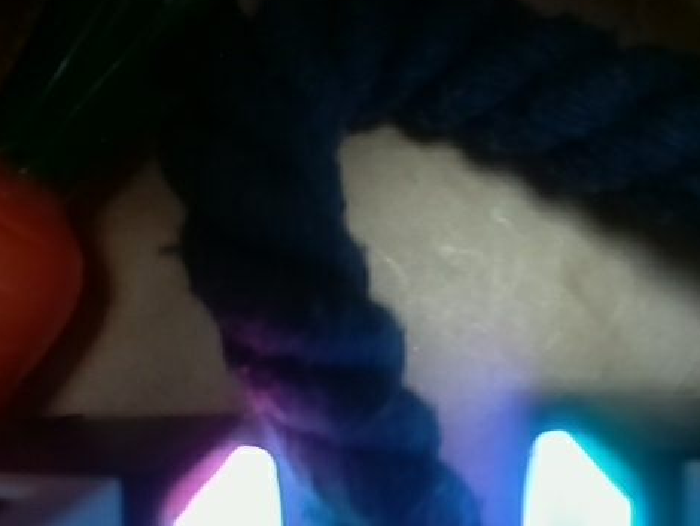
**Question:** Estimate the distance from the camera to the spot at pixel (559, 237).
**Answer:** 92 millimeters

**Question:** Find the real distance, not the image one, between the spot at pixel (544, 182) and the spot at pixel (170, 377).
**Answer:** 81 millimeters

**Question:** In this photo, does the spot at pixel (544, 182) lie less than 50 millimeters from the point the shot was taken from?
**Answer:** no

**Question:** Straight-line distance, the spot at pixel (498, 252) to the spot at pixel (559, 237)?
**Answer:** 12 millimeters

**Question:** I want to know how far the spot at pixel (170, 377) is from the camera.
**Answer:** 96 millimeters

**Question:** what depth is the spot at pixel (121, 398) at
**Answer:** 97 millimeters

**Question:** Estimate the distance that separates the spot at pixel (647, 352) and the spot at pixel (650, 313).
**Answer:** 8 millimeters

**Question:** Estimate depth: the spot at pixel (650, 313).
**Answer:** 91 millimeters

